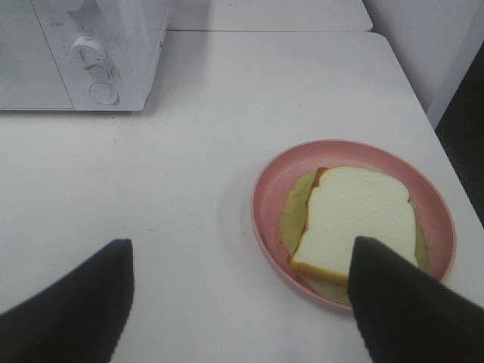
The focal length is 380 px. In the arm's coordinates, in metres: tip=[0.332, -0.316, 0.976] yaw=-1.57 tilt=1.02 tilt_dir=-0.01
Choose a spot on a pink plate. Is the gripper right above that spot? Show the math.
Pink plate: pixel (268, 189)
Spot straight below the gripper: below the picture
Offset right in the picture: about 0.041 m
Offset up in the picture: about 0.195 m
Picture right, in the arm's axes = (cos(yaw), sin(yaw)) = (cos(-1.57), sin(-1.57)) = (0.001, -1.000)
Picture up, in the arm's axes = (-sin(yaw), cos(yaw)) = (1.000, 0.001)
Move = offset right * picture right + offset up * picture up = 0.041 * (0.001, -1.000) + 0.195 * (1.000, 0.001) = (0.195, -0.041) m
Target = tip + move = (0.332, -0.316) + (0.195, -0.041) = (0.527, -0.357) m
Length of the move = sqrt(0.195^2 + (-0.041)^2) = 0.199 m
Lined up (within 0.02 m)? 0.199 >= 0.02, so no
